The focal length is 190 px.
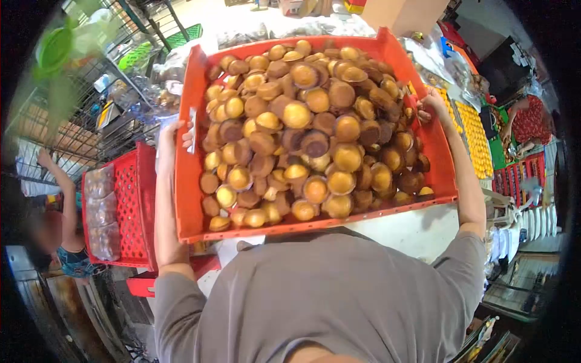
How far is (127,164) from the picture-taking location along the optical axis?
2.077 ft

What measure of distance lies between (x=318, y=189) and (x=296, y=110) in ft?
0.45

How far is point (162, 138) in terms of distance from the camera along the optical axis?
275mm

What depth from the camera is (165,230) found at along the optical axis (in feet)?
0.93

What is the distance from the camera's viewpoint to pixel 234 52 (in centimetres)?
40.5

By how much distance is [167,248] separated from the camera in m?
0.28

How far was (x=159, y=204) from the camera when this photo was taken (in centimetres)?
28.6

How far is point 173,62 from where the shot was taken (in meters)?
0.52

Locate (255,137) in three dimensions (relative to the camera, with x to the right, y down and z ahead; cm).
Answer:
(-4.9, -7.7, 29.6)

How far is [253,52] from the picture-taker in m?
0.41

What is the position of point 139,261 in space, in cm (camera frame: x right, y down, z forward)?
(-64.8, 34.3, 58.7)

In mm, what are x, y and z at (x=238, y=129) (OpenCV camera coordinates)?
(-86, -100, 325)

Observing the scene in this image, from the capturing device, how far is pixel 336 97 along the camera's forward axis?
11.24 inches
